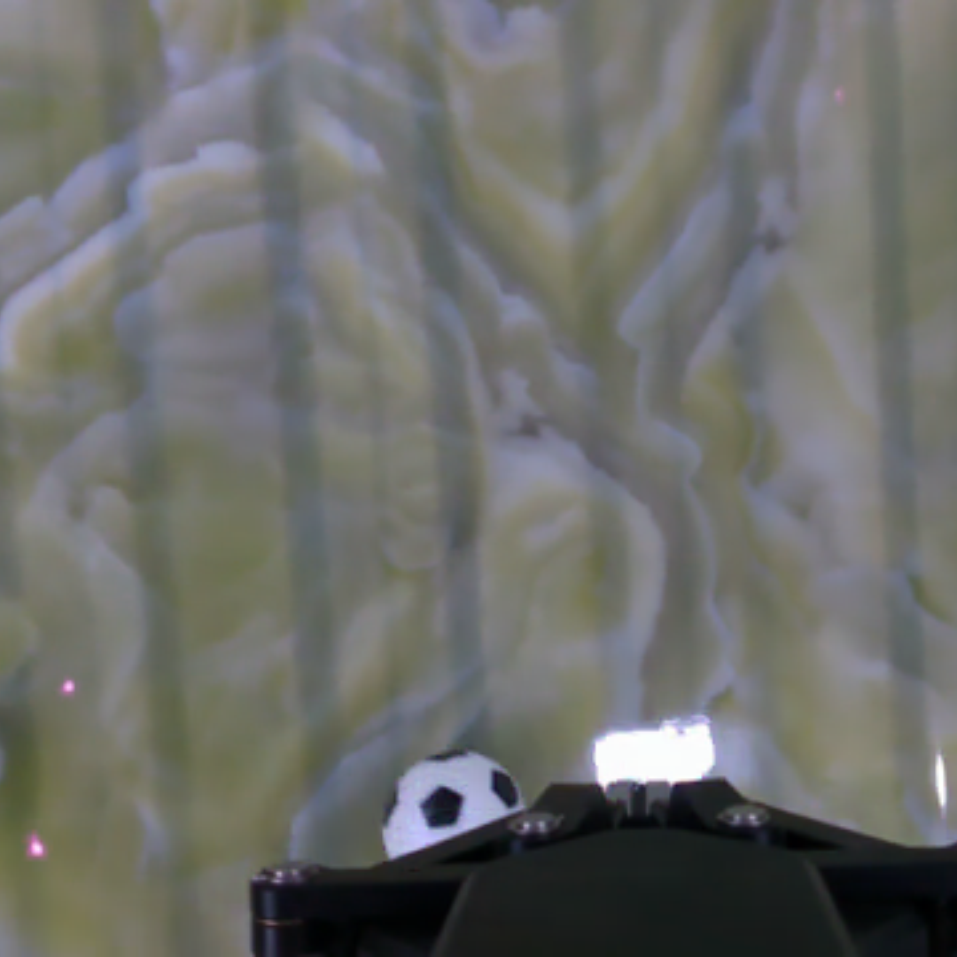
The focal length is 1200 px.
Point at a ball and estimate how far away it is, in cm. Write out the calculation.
Position in the image: (458, 793)
Edges: (383, 819), (507, 772)
Size in the image = √((507 − 383)² + (819 − 772)²) = 133 px
Physical size ≈ 3.5 cm
Depth = focal length × physical size ÷ size in the image = 1200 × 3.5 ÷ 133 = 31.6 cm
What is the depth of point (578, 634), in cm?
32.6
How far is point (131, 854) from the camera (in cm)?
32.7
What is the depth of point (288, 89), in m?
0.31
